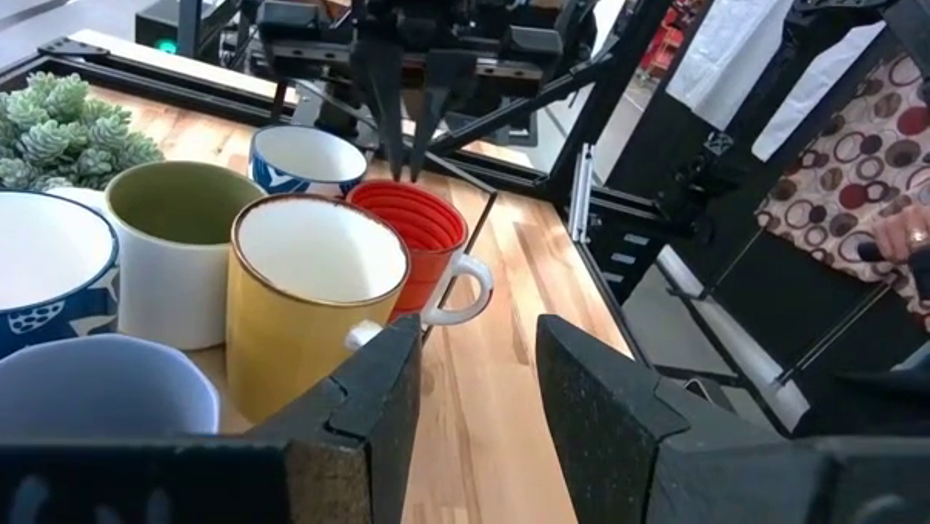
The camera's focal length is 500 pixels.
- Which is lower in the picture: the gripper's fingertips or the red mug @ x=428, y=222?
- The gripper's fingertips.
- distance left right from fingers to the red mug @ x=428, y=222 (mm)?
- 20 mm to the left.
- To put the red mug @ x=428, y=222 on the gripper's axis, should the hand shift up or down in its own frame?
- Down.
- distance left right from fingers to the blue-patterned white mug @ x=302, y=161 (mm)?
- 111 mm to the left.
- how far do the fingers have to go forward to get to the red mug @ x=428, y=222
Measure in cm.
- Approximately 25.5 cm.
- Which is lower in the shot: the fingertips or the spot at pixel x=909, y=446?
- The spot at pixel x=909, y=446.
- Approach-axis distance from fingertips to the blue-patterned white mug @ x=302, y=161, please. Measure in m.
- Approximately 0.264 m.
